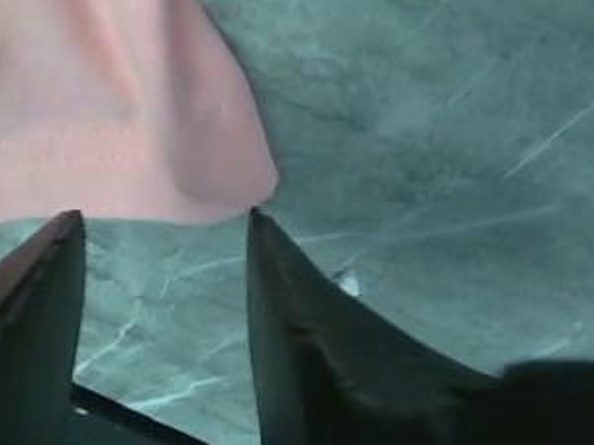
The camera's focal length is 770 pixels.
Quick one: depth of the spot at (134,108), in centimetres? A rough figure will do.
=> Estimated at 16 cm.
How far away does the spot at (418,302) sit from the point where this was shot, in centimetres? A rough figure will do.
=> Roughly 21 cm from the viewpoint.
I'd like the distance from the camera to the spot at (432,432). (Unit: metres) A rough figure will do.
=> Estimated at 0.05 m.
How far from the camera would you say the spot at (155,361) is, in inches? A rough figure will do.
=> About 9 in from the camera.
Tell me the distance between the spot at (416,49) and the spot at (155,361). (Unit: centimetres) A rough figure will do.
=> Close to 12 cm.
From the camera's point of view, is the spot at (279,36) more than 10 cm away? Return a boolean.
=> True
